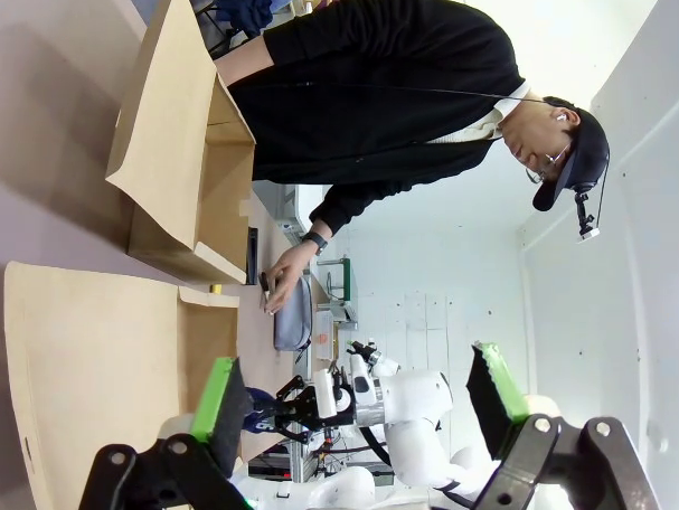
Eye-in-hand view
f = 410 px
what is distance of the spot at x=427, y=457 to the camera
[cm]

62.9 cm

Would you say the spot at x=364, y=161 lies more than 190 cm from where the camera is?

No

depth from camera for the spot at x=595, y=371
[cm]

237.7 cm

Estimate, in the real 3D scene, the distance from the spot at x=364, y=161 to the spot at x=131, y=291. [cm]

59.1 cm

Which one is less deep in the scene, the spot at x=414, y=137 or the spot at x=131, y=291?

The spot at x=131, y=291

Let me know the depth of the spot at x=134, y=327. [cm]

30.3 cm

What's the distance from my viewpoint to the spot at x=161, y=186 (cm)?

31.7 cm

